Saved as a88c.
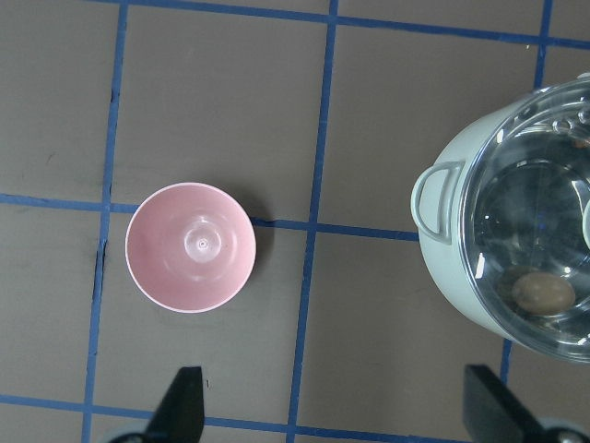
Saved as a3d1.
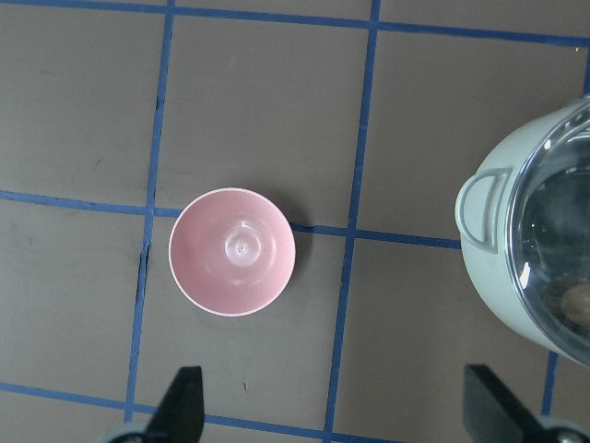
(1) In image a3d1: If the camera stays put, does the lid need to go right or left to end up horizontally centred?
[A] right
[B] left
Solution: [B]
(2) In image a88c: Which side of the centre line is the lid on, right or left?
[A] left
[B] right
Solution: [B]
